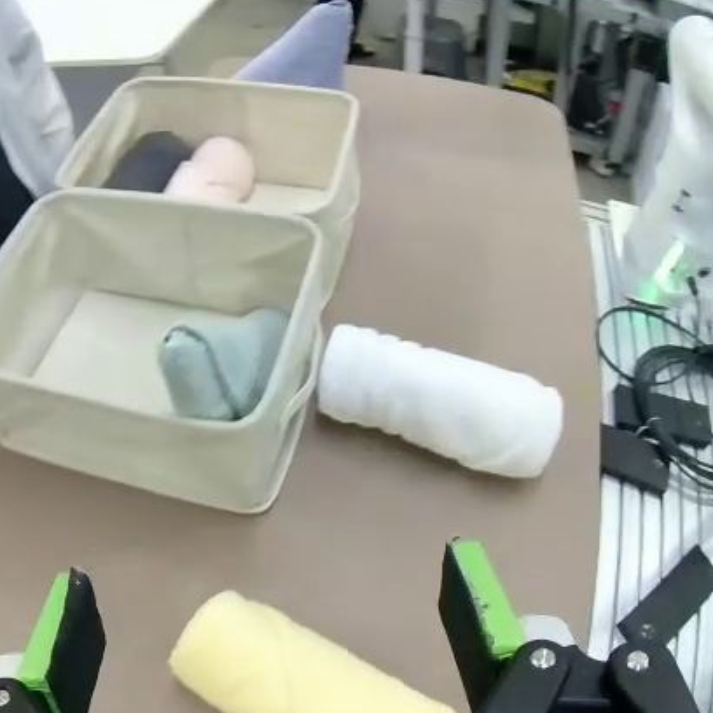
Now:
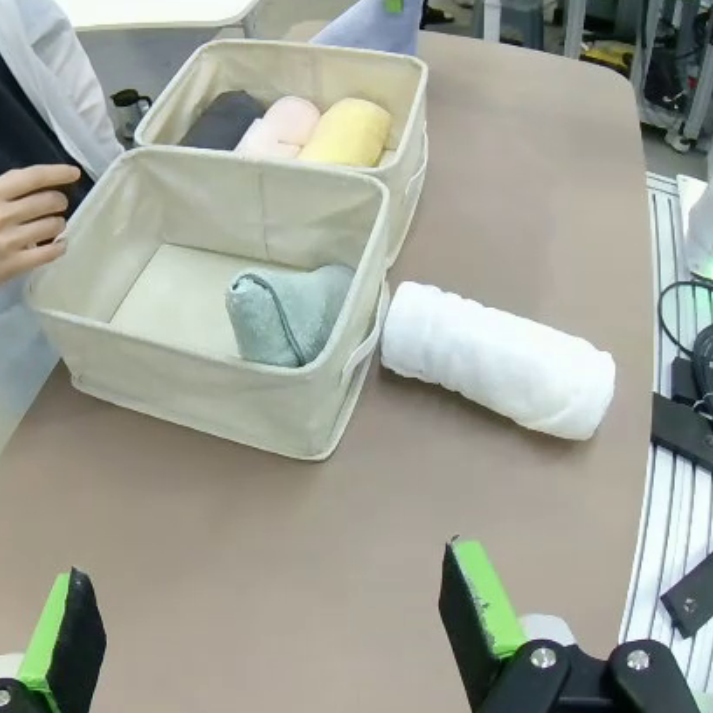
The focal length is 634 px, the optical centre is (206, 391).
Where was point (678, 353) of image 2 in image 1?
[619, 380]
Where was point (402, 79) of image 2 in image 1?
[332, 115]
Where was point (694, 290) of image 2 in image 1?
[631, 316]
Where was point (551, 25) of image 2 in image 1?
[472, 55]
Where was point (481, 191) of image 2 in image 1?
[414, 226]
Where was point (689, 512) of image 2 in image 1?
[639, 539]
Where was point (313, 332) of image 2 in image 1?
[249, 383]
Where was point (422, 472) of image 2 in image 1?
[366, 520]
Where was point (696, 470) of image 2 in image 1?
[644, 496]
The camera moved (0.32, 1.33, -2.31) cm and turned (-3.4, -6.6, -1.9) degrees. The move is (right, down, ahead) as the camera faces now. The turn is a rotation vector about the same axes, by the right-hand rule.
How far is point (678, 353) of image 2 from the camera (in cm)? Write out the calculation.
In image 1: (619, 380)
Lens distortion: too large to triangulate
Estimated depth ≈ 67.2 cm
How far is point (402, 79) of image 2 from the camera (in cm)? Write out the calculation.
In image 1: (332, 115)
Lens distortion: too large to triangulate
Estimated depth ≈ 64.3 cm
